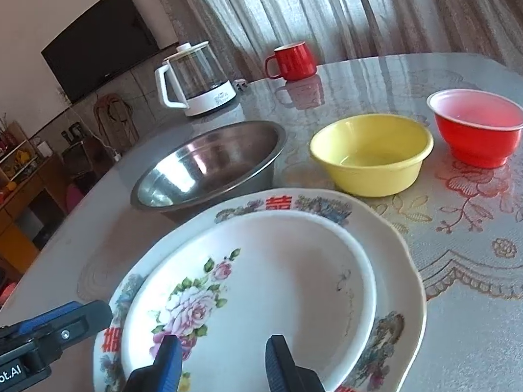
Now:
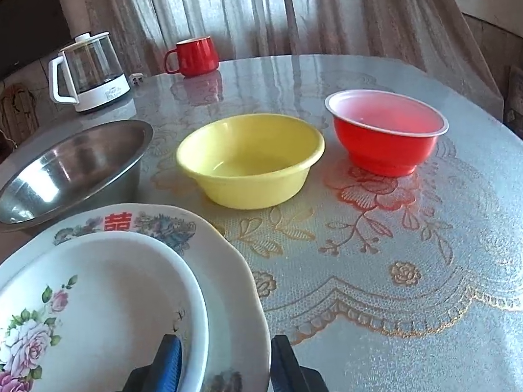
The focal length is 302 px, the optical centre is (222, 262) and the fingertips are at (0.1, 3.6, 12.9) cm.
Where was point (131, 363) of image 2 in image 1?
[298, 320]
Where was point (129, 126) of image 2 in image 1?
[259, 126]
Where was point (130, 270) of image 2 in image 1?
[295, 242]
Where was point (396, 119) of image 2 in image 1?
[487, 115]
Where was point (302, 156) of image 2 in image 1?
[416, 150]
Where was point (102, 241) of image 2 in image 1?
[267, 218]
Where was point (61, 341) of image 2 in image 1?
[227, 304]
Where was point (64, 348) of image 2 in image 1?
[230, 309]
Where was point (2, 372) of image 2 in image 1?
[162, 332]
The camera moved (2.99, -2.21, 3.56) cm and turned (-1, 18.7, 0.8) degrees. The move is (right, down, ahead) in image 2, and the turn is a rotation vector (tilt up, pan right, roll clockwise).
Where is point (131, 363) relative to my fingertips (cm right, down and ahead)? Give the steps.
Match in image 1: (298, 320)
Lens distortion: too large to triangulate
Depth by eye ≈ 13.7 cm
Right of the camera ≈ -4.5 cm
Down from the camera ≈ 4.9 cm
Offset = (right, down, depth) - fingertips = (-4.5, 4.9, 13.7) - (0.1, 3.6, 12.9) = (-4.6, 1.3, 0.8) cm
Would closing now pinch that exact spot? maybe
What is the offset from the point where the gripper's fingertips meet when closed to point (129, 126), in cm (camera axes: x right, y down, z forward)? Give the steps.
Match in image 1: (259, 126)
Lens distortion: too large to triangulate
Depth by eye ≈ 26.3 cm
Right of the camera ≈ -9.1 cm
Down from the camera ≈ -13.3 cm
Offset = (right, down, depth) - fingertips = (-9.1, -13.3, 26.3) - (0.1, 3.6, 12.9) = (-9.2, -16.9, 13.4) cm
Would closing now pinch that exact spot? no
